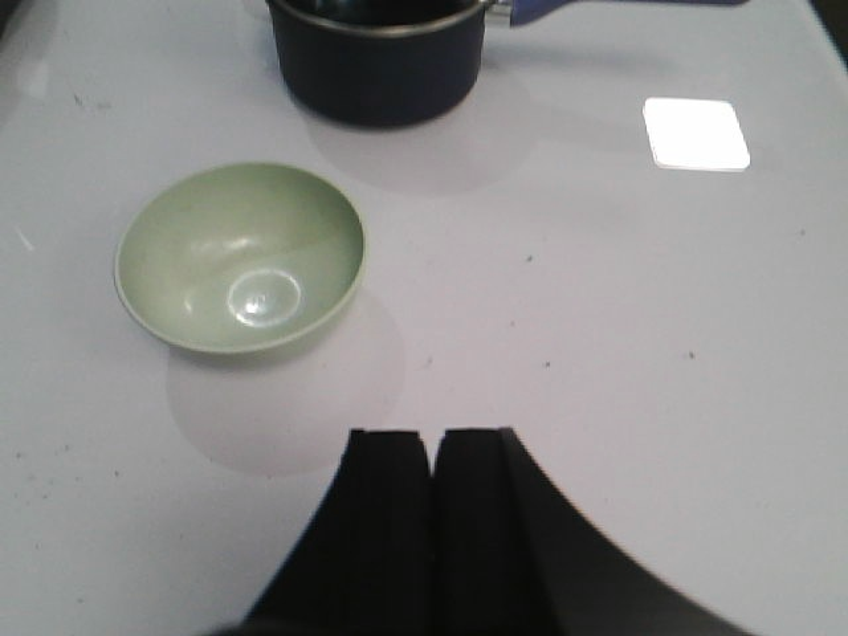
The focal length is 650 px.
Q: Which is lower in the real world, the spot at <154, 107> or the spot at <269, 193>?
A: spot at <154, 107>
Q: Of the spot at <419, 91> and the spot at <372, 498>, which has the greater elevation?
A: spot at <372, 498>
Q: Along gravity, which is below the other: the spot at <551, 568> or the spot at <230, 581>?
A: spot at <230, 581>
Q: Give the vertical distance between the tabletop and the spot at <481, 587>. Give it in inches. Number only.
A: 10.0
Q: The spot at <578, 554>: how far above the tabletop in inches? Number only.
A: 10.1
